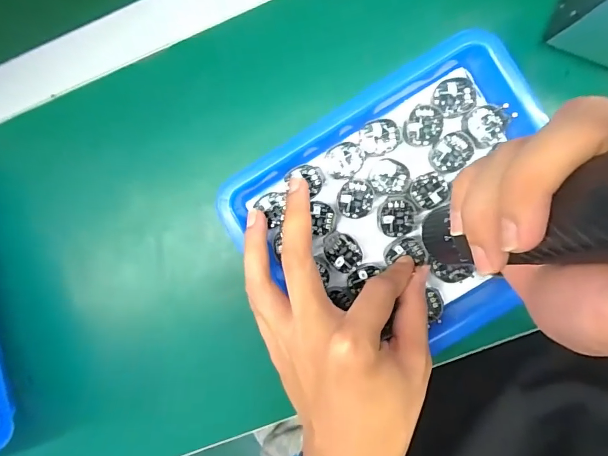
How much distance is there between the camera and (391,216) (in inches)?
11.15

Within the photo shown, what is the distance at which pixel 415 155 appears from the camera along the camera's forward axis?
11.10 inches

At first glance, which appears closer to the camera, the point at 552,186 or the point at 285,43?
the point at 552,186

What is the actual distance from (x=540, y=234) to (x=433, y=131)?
0.154m

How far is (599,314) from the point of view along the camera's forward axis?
136 mm

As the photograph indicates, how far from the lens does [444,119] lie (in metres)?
0.280

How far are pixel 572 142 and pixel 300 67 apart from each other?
0.796 feet

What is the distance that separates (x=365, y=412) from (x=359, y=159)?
16.1 centimetres

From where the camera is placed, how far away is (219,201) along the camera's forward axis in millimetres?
271

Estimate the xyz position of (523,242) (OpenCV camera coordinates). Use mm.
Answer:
(77, 5, 144)

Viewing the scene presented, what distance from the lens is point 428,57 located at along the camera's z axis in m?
0.272

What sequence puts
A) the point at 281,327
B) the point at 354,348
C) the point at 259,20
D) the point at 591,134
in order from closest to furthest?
1. the point at 591,134
2. the point at 354,348
3. the point at 281,327
4. the point at 259,20

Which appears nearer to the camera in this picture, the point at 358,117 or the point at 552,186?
the point at 552,186

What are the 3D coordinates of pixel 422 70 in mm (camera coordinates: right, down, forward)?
(80, -106, 275)

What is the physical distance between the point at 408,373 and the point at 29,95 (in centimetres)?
37.9

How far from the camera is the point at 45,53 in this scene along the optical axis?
0.348 meters

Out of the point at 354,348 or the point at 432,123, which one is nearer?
the point at 354,348

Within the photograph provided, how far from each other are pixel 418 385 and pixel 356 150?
15.5 cm

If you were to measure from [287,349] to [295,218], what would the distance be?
0.262ft

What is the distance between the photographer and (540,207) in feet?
0.457

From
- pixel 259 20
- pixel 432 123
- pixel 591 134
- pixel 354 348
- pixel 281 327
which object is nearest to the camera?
pixel 591 134

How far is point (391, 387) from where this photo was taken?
0.713 ft

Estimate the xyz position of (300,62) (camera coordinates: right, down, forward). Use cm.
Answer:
(-0.3, -13.8, 33.2)
